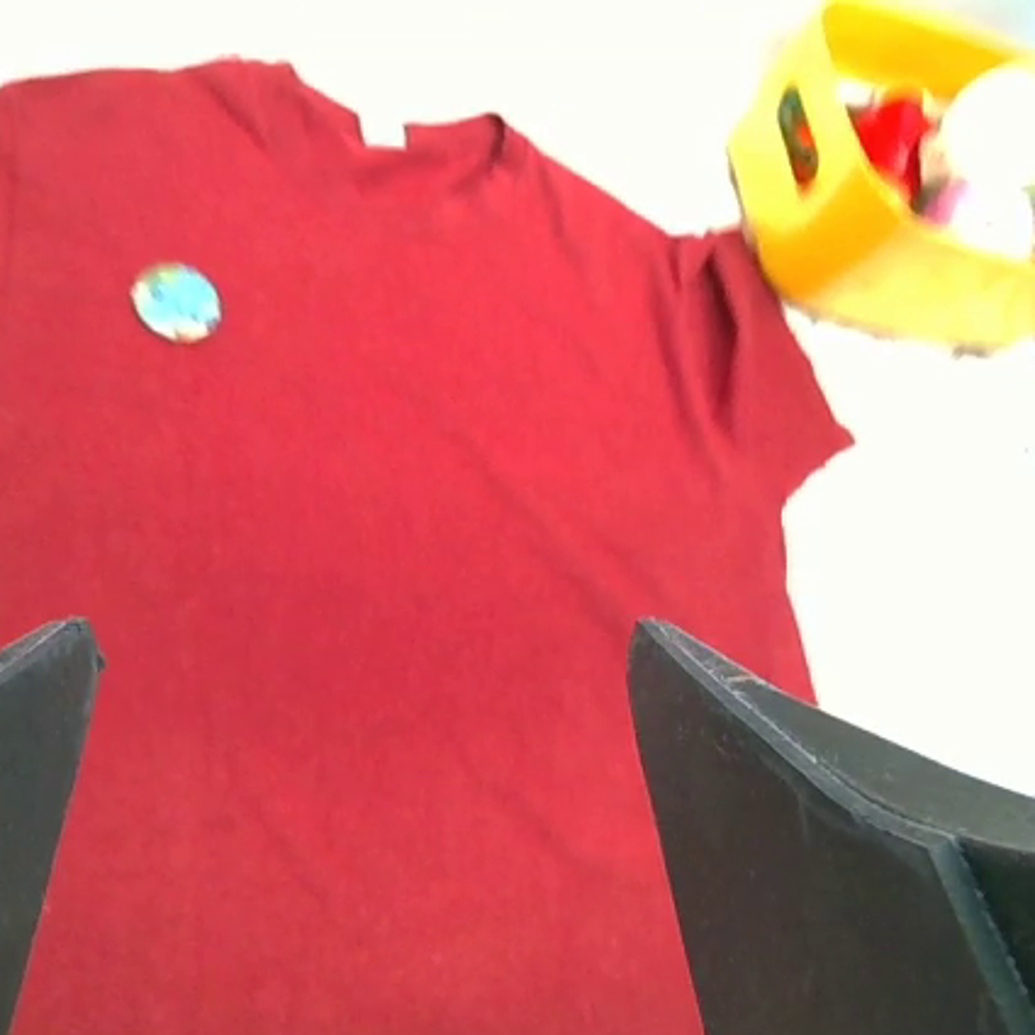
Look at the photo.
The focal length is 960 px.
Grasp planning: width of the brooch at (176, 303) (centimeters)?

Somewhere near 4.5 cm.

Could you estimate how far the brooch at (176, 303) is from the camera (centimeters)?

I'd estimate 49.6 cm.

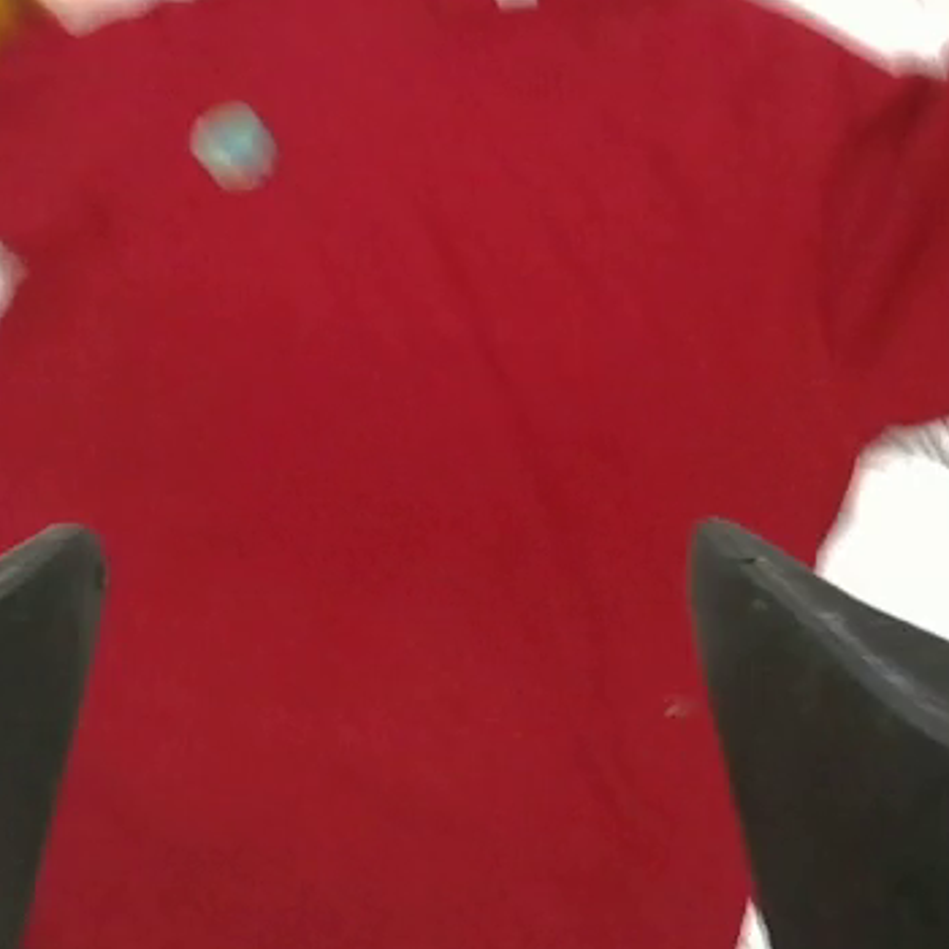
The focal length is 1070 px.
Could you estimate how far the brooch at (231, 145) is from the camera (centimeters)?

I'd estimate 62.7 cm.

